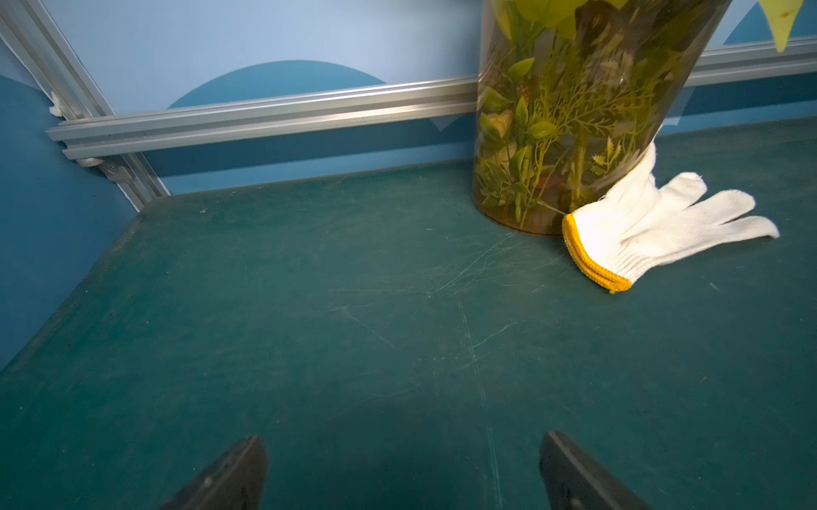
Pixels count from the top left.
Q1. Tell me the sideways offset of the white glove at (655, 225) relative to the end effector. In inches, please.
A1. right by 8

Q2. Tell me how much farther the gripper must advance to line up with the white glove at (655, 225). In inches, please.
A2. 7

